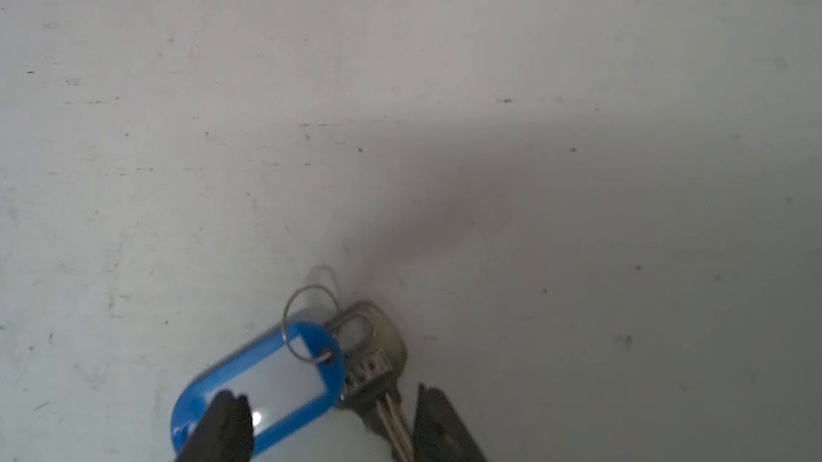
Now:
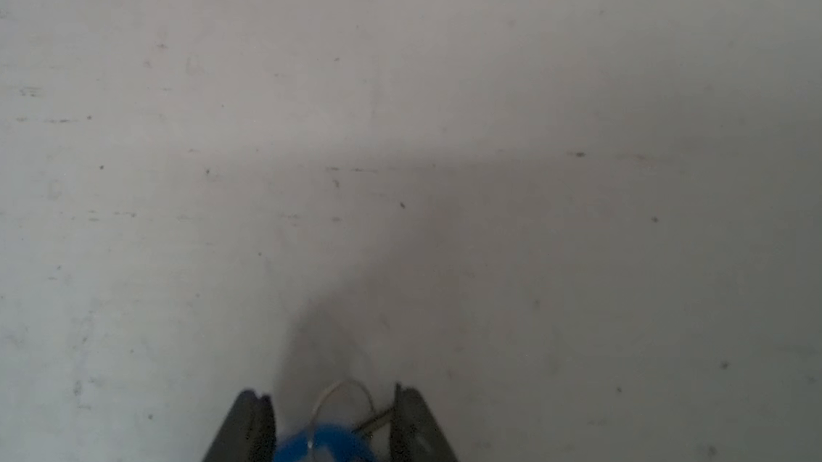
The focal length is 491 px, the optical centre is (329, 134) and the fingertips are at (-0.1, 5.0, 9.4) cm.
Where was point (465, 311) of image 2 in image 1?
[413, 231]
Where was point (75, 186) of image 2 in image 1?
[107, 150]
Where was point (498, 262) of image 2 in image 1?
[440, 191]
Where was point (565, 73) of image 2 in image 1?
[493, 36]
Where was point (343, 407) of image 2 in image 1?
[314, 308]
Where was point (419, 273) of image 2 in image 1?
[375, 203]
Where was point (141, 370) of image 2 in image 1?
[158, 287]
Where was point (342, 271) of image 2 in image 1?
[312, 204]
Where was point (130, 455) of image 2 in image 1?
[151, 352]
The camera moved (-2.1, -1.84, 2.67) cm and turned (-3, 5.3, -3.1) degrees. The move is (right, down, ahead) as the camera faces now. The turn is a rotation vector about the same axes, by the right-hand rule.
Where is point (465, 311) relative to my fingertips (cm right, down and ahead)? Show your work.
Same point in image 1: (413, 231)
Lens distortion: small
Corrected for the turn = (413, 231) rotated by (3, -5.3, 3.1) degrees = (362, 207)
Parallax in y = 207 - 311 = -104 px
Pixels from centre = 207 - 134 = 73 px
Depth = (focal length × move down - pixels from centre × move ahead) / parallax = (491 × (-1.84) - 73 × 2.67) / (-104) = (-903.44 - 194.91) / (-104) = -1098.35 / (-104) = 10.6 cm
Right of the camera ≈ 2.9 cm
Down from the camera ≈ 3.6 cm
From the fingertips = (right, down, depth) - fingertips = (2.9, 3.6, 10.6) - (-0.1, 5.0, 9.4) = (3.0, -1.4, 1.2) cm
Would closing now pinch that exact spot? no
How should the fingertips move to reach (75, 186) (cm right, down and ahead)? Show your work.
Same point in image 1: (107, 150)
Lens distortion: small
Corrected for the turn = (107, 150) rotated by (3, -5.3, 3.1) degrees = (50, 111)
Parallax in y = 111 - 186 = -75 px
Pixels from centre = 111 - 134 = -23 px
Depth = (focal length × move down - pixels from centre × move ahead) / parallax = (491 × (-1.84) - (-23) × 2.67) / (-75) = (-903.44 - (-61.41)) / (-75) = -842.03 / (-75) = 11.2 cm
Right of the camera = (x - centre x) × depth / focal length = (75 - 329) × 11.2 / 491 = -5.8 cm
Down from the camera = (y - centre y) × depth / focal length = (186 - 134) × 11.2 / 491 = 1.2 cm
From the fingertips = (right, down, depth) - fingertips = (-5.8, 1.2, 11.2) - (-0.1, 5.0, 9.4) = (-5.7, -3.8, 1.8) cm
Would closing now pinch that exact spot? no
